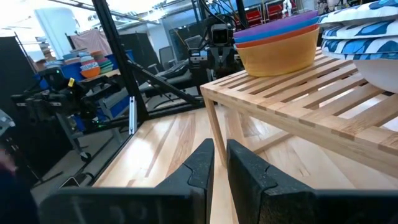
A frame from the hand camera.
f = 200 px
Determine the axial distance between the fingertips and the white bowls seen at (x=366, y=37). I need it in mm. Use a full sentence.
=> The gripper's remaining advance to be level with the white bowls seen at (x=366, y=37) is 29 mm.
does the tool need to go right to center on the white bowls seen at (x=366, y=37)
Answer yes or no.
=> Yes.
